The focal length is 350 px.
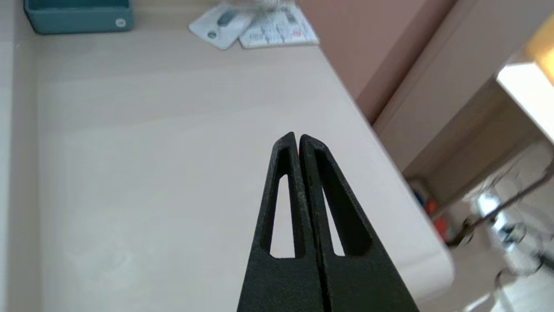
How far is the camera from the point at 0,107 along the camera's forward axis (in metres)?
0.31

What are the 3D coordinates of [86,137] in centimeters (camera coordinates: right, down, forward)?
(-19.8, -1.9, 36.6)

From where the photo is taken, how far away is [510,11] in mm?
643

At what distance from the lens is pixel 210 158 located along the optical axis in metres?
0.38

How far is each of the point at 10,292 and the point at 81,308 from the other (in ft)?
0.18

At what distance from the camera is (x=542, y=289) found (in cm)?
125.5

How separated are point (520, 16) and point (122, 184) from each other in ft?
2.33

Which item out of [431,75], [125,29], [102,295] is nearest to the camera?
[102,295]

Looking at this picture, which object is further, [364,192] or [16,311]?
[364,192]

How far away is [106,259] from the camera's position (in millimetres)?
301

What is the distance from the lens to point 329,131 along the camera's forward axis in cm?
44.1

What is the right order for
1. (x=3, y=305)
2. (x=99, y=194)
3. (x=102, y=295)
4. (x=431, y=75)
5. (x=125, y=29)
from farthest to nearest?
(x=431, y=75) → (x=125, y=29) → (x=99, y=194) → (x=102, y=295) → (x=3, y=305)

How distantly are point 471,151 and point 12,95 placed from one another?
1.07 m

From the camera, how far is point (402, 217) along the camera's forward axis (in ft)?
1.28

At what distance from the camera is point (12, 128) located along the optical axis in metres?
0.30

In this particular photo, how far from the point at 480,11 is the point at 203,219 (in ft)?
2.24

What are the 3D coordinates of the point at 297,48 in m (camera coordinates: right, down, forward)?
(0.030, -0.158, 0.523)

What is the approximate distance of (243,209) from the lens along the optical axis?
0.36 m

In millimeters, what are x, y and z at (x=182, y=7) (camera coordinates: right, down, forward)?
(-137, -216, 515)

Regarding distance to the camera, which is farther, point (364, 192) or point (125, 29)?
point (125, 29)

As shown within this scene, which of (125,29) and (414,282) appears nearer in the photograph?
(414,282)

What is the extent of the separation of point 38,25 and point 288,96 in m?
0.31

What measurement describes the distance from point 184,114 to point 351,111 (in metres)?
0.22
